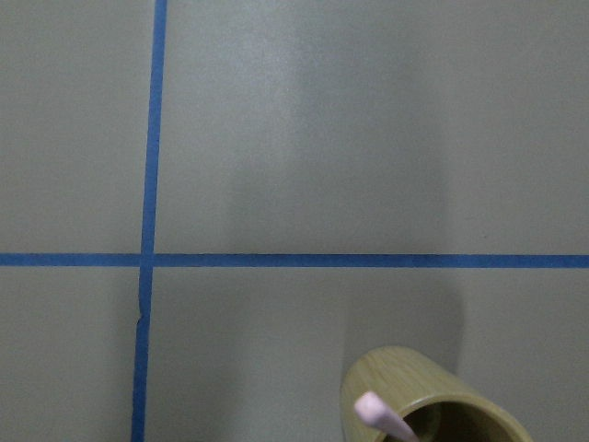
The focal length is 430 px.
Between the chopstick at (380,414) and the spot at (279,301), which is nearer the lens? the chopstick at (380,414)
Is the tan cup at (414,378) more in the foreground than the spot at (379,137)? Yes or no? yes
the depth at the spot at (134,410)? [centimetres] roughly 31.7 centimeters
Give me the depth of the spot at (540,414). [centimetres] roughly 31.2 centimeters
Where along the depth axis is the spot at (436,37), counting from the camera? [centimetres] roughly 34.7 centimeters
how far the spot at (181,374) from the chopstick at (380,414)
[centimetres] roughly 19.7 centimeters
